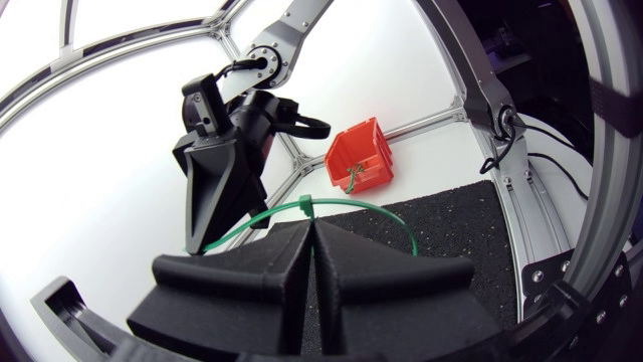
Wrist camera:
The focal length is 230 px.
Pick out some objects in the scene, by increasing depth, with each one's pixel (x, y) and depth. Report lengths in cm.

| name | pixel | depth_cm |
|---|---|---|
| black foam mat | [465, 221] | 29.2 |
| red plastic bin | [364, 144] | 72.3 |

